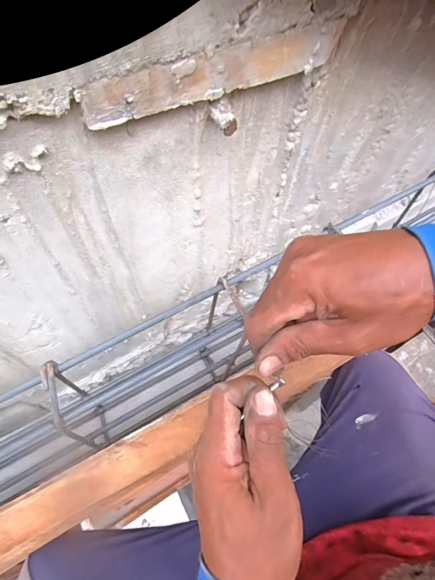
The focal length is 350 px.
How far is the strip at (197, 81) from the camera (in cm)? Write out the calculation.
Opposite edges: (81, 109), (336, 42)
Actual span ≈ 21.2 cm
Apparent span = √((336 − 81)² + (109 − 42)²) = 264 px
Depth = focal length × actual span / apparent span = 350 × 21.2 / 264 = 28.1 cm
